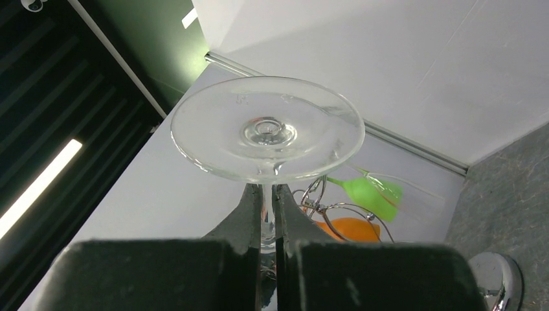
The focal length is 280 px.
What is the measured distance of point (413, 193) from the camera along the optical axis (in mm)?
826

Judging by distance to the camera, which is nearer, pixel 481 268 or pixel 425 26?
pixel 481 268

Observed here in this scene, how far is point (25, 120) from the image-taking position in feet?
5.50

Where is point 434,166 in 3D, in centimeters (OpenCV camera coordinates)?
(49.5, 3.0, 85.1)

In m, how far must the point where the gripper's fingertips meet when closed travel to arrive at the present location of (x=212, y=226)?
0.73

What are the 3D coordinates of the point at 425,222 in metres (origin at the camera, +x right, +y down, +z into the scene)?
(0.436, 0.189, 0.794)

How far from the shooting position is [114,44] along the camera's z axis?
6.021ft

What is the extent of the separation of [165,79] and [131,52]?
0.858 feet

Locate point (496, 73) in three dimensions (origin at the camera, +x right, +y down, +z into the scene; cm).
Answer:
(43.4, -16.1, 53.9)

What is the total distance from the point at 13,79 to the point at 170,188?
1.41 meters

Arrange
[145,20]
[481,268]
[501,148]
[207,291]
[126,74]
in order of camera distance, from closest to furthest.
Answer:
[207,291]
[481,268]
[501,148]
[145,20]
[126,74]

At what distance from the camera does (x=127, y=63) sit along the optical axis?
1.97m

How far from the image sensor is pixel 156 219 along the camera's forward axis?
2.778 feet

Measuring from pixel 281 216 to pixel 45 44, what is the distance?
83.86 inches

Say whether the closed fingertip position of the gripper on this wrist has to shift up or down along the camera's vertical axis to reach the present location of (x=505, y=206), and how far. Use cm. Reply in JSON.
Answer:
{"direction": "down", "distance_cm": 7.9}

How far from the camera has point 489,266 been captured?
0.46m

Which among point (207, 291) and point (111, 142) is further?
point (111, 142)

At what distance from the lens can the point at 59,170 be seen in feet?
6.68

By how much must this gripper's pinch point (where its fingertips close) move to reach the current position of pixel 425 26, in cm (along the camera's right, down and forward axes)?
(29.7, -26.8, 38.8)

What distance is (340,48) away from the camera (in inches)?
27.60

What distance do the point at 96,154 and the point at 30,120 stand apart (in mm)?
594

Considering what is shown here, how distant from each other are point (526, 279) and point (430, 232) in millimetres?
385

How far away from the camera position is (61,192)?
2133 mm

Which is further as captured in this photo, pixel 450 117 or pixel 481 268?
pixel 450 117

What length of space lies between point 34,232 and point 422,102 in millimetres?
2669

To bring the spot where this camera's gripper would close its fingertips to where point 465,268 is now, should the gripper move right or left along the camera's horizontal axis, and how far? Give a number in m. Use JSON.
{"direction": "right", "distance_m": 0.024}

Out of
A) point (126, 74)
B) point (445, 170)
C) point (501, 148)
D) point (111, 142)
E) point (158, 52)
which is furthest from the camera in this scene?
point (111, 142)
